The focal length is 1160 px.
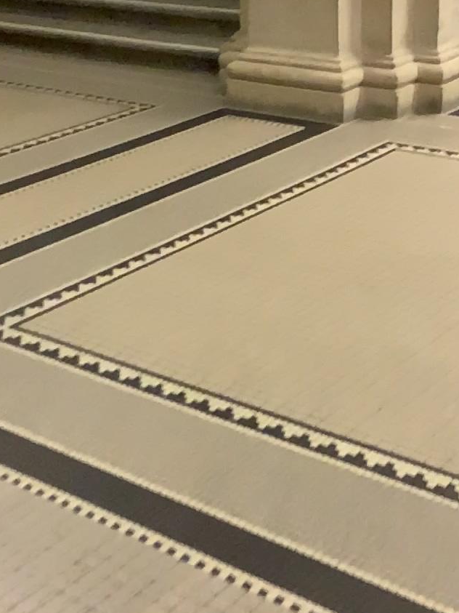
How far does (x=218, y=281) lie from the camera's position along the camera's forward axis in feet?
12.3

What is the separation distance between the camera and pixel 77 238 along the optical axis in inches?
166

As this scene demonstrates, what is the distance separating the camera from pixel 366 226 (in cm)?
419

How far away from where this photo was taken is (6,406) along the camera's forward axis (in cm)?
306

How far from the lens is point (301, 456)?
9.09ft

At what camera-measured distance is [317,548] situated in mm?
2430

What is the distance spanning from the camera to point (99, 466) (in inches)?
109

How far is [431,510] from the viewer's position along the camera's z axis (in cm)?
254
